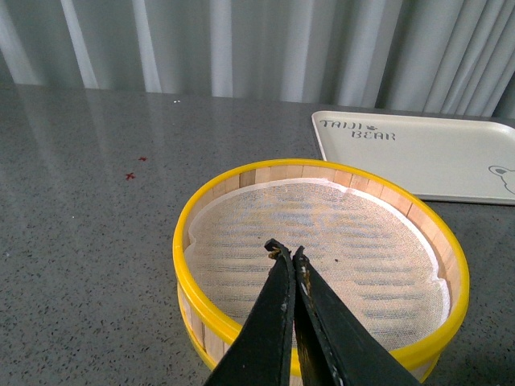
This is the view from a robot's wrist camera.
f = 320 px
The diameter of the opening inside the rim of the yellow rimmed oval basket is 209 millimeters.
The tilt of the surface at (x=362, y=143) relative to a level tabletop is 0°.
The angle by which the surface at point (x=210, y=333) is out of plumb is 2°.
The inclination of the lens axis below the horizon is 34°.
